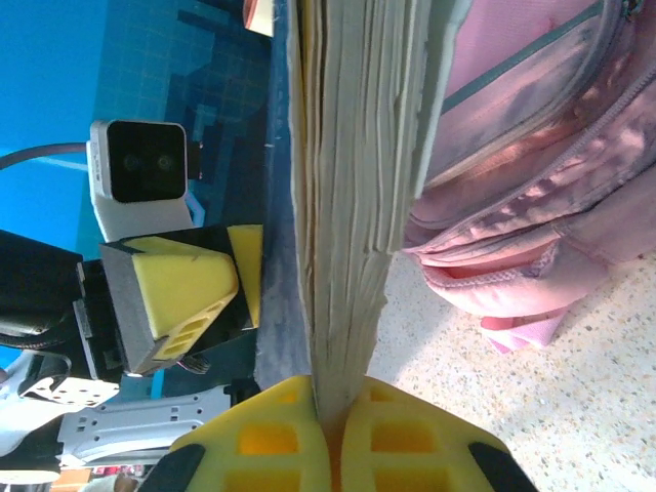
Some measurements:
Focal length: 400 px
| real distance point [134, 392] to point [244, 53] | 666 millimetres. |
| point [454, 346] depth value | 369 millimetres. |
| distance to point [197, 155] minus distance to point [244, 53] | -510 millimetres. |
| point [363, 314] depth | 74 millimetres. |
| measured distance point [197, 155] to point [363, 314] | 192 millimetres. |
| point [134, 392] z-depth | 749 millimetres. |
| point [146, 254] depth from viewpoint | 151 millimetres. |
